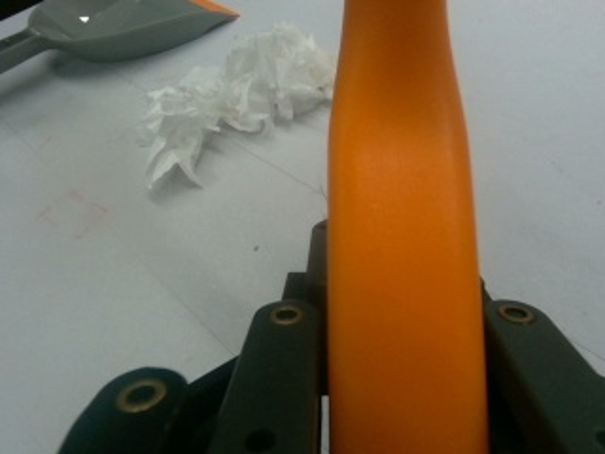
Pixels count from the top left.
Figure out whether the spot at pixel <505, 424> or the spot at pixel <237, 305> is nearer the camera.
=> spot at pixel <505, 424>
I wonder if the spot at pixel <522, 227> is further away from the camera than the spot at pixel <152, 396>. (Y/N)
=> Y.
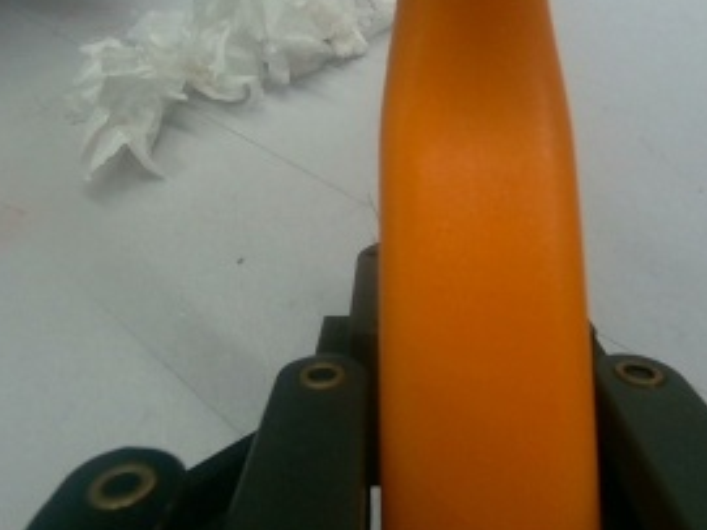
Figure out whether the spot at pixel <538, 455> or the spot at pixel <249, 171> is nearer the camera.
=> spot at pixel <538, 455>
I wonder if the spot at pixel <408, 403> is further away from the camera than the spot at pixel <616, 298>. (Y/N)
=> N.
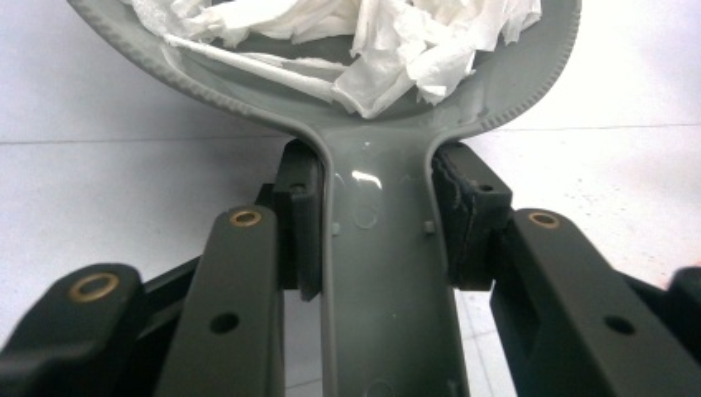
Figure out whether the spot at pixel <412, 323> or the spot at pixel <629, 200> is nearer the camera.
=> spot at pixel <412, 323>
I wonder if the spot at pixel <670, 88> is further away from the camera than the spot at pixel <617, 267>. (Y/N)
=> Y.
